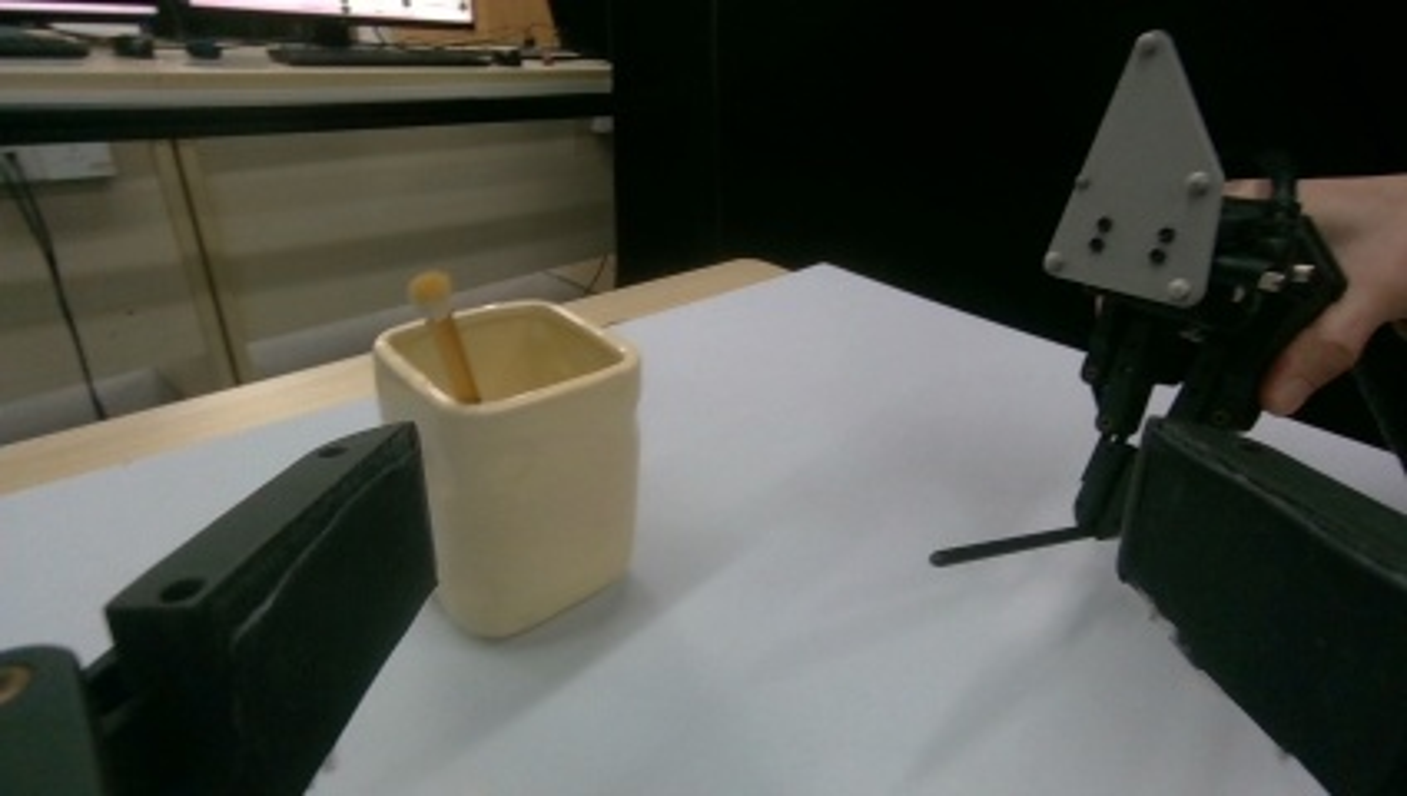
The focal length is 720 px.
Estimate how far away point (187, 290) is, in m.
1.257
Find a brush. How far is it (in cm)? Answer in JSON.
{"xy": [433, 286], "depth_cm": 20.4}
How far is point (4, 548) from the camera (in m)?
0.310
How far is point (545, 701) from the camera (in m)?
0.266
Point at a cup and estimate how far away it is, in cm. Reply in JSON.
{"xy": [529, 452], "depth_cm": 24.7}
